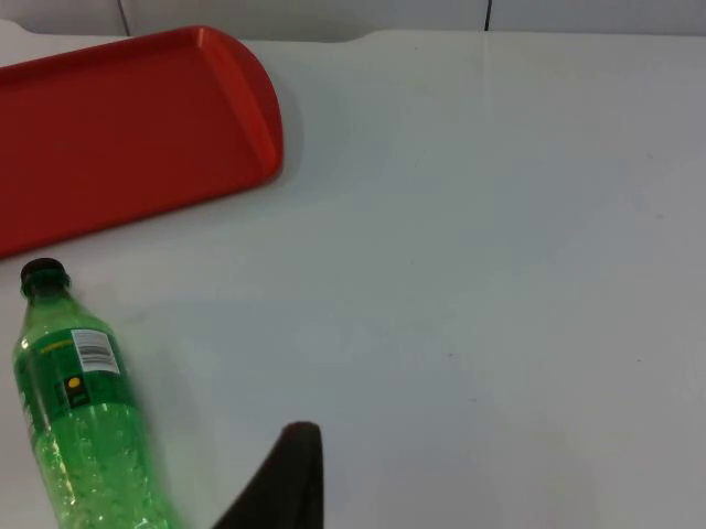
Determine whether the tray at (120, 132) is positioned at a distance of less than 150cm from the camera. Return a boolean.
Answer: True
Distance of pixel (134, 30) from the lens? Tell me briefly.
Answer: Estimated at 75.9cm.
In the actual world, pixel (177, 339) is how far from pixel (202, 128)? Tell me briefly.
Answer: About 23.7cm.
Work out whether pixel (202, 128) or pixel (569, 507) is the more distant one. Tell me briefly.
Answer: That would be pixel (202, 128).
Relative to the camera, is pixel (220, 112) farther off than pixel (350, 223)? Return a boolean.
Answer: True
How far away does pixel (177, 339) sit from the point where this was shot? Tell me briefly.
Answer: Around 47.7cm.
Range to pixel (161, 284)? Tell me briefly.
Answer: Roughly 50.9cm from the viewpoint.
